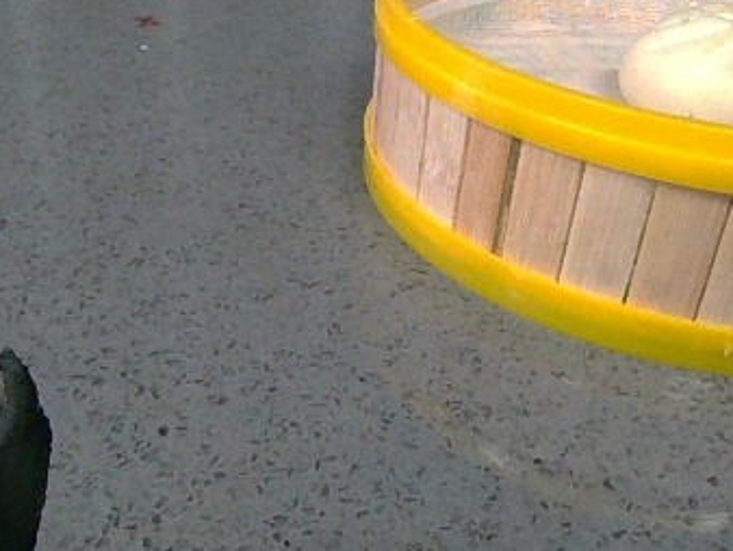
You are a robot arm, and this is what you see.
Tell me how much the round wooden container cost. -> The photo can't show what it cost.
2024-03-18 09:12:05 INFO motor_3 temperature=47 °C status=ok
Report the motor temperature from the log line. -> 47 °C
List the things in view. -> Yellow-banded wooden container, pale rounded item, speckled grey surface, small red mark, dark object at the edge
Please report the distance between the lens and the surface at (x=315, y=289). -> ~25.1 cm
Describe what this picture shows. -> A round container with wooden slats and yellow bands holds a pale, rounded item on a speckled grey surface, with a dark object at the left edge.
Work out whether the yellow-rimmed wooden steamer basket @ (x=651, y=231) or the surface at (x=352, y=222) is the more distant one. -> the surface at (x=352, y=222)
